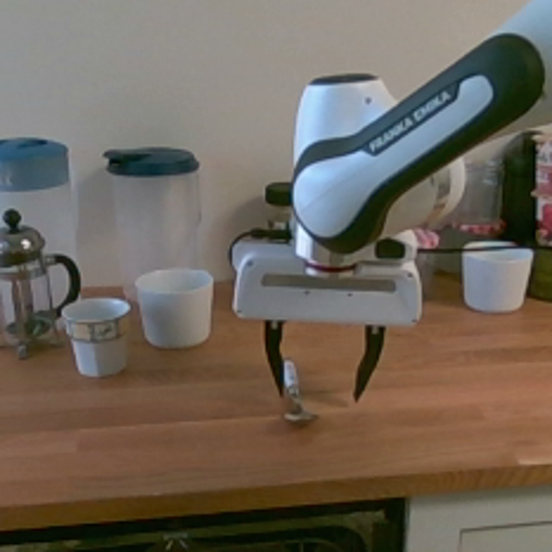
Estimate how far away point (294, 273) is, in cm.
99.1
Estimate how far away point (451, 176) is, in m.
0.863
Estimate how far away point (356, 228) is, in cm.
80.2
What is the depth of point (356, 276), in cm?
99.0
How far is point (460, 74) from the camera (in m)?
0.708
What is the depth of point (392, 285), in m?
0.993
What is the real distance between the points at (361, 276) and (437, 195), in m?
0.154
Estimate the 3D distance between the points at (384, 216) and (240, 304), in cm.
24.9
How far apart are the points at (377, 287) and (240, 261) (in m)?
0.146
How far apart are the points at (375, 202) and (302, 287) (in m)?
0.226
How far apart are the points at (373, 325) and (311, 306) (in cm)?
7.1
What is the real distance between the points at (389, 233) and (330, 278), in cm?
16.2
